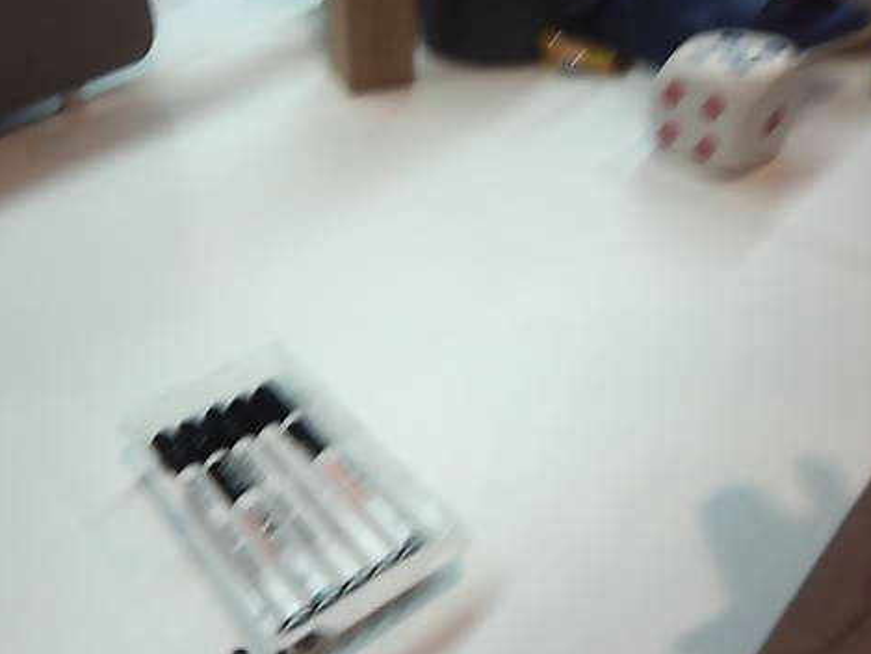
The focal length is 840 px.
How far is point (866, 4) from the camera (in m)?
0.76
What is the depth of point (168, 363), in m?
0.52
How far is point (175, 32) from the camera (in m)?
0.94
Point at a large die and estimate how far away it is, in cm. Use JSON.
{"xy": [725, 99], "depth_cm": 61.0}
